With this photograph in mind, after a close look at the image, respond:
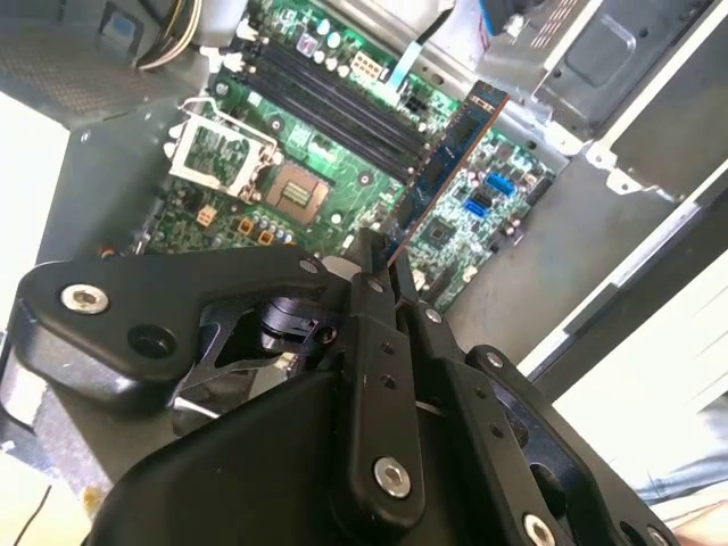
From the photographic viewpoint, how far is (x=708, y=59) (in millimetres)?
250

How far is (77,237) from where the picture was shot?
0.842 feet

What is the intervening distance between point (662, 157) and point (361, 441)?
0.262 metres

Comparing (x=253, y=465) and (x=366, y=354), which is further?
(x=366, y=354)

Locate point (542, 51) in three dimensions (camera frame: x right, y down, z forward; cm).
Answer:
(7.9, -9.8, 19.8)

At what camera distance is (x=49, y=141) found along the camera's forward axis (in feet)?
0.631

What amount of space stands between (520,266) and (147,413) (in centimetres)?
29.7

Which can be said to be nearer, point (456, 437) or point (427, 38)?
point (456, 437)

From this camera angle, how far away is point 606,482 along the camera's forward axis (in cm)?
8.8

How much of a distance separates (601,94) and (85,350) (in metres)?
0.355

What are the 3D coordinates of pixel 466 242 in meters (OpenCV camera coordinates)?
(0.083, -0.024, 0.361)

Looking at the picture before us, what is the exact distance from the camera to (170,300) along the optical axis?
3.08 inches

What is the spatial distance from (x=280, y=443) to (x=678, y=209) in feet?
0.637

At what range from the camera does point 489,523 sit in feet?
0.211

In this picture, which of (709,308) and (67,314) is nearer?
(67,314)

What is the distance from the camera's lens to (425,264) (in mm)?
372

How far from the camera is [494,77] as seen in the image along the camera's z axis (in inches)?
10.02
